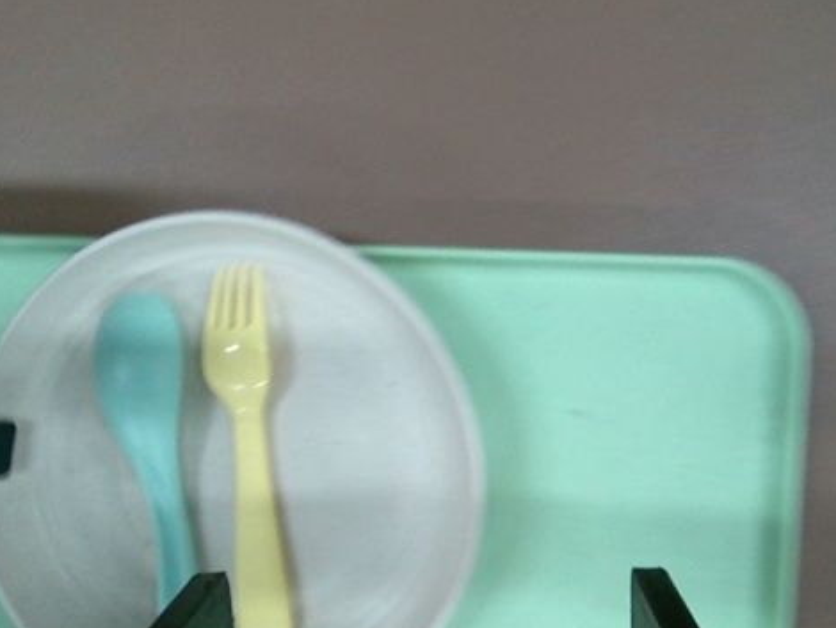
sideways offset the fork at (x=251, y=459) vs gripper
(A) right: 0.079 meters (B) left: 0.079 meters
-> B
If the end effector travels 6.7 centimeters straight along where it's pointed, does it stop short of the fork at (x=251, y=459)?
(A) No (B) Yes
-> B
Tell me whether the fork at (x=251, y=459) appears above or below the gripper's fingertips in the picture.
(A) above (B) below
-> A
